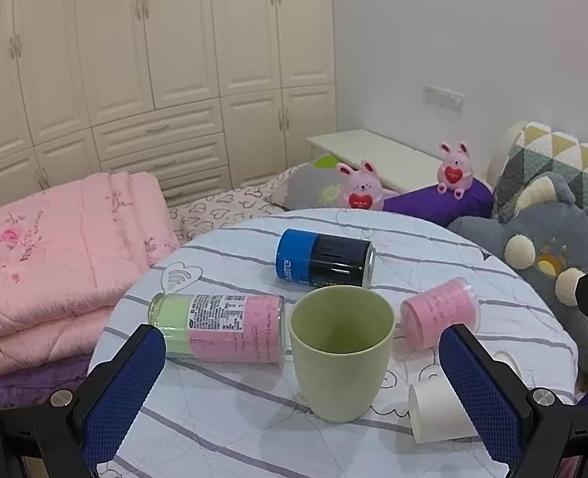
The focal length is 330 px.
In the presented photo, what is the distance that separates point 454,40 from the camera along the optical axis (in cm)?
110.3

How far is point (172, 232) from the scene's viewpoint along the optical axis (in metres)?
1.09

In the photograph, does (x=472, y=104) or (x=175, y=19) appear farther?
(x=175, y=19)

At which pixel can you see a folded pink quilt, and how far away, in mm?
(39, 265), 737 mm

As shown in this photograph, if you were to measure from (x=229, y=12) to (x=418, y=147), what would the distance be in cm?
130.9

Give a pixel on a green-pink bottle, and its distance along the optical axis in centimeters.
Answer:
[221, 327], 28.8 centimeters

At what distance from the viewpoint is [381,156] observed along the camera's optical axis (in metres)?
1.50

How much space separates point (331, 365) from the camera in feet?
0.68

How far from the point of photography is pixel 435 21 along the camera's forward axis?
3.761 feet

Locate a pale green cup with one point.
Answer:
(341,351)

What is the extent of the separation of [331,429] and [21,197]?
2.14 meters

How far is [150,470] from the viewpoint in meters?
0.21

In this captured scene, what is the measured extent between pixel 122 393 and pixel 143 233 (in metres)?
1.04

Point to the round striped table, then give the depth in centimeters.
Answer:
(254, 470), 21.9 centimeters

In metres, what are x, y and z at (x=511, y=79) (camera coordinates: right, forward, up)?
(0.815, 0.940, 0.592)

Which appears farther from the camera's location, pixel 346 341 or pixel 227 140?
pixel 227 140

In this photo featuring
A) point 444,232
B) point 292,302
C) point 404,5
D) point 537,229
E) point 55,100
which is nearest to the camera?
point 292,302

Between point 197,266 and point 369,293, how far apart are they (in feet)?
0.91

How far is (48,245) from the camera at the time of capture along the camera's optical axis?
0.82 meters

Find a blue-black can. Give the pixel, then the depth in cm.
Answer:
(325, 258), 37.7 cm

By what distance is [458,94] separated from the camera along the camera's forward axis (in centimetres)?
121.2

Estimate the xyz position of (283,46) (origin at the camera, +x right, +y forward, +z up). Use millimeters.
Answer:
(-68, 1798, 1181)
